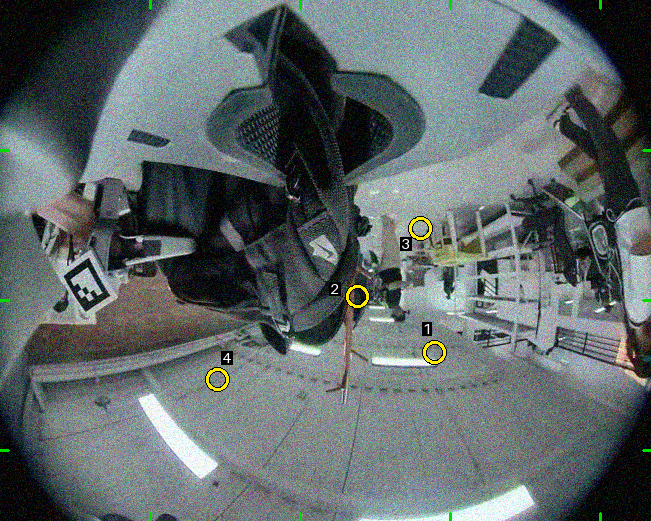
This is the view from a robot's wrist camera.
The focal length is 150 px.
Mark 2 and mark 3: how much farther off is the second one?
221 cm

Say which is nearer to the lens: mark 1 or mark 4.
mark 4

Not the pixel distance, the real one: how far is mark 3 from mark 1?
323 cm

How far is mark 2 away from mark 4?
303 cm

